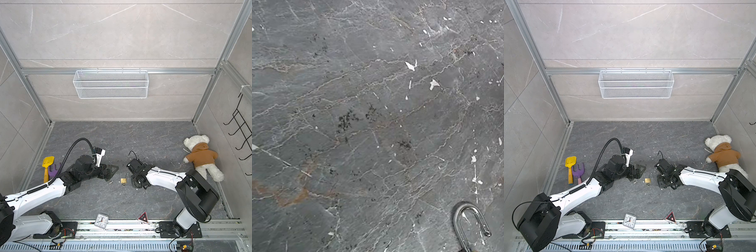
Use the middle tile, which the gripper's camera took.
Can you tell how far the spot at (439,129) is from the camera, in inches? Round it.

around 10 inches

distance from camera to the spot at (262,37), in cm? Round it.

around 25 centimetres

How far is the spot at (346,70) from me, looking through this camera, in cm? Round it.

around 26 centimetres

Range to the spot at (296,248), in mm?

around 209 millimetres

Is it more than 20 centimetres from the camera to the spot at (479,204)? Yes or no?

yes

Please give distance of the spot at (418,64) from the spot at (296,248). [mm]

around 161 millimetres

